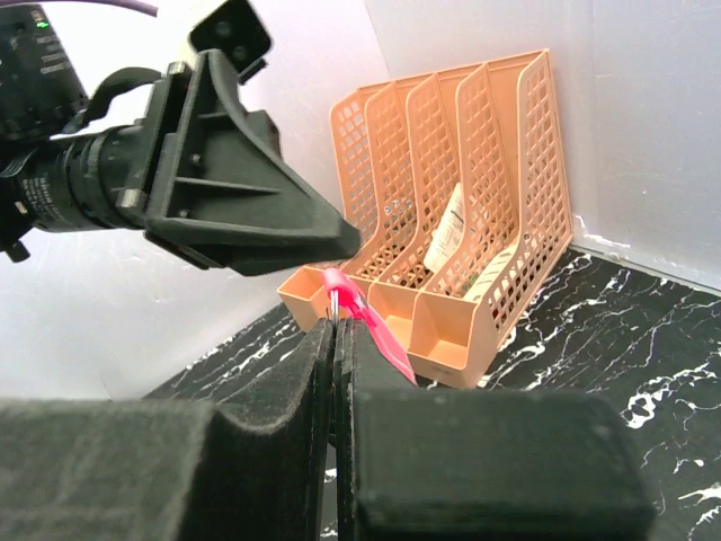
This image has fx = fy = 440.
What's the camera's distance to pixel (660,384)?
Approximately 43.7 centimeters.
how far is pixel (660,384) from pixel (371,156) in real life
~47.2 centimeters
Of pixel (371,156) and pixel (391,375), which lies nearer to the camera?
I'd say pixel (391,375).
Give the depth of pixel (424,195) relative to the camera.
Depth: 66.5 centimeters.
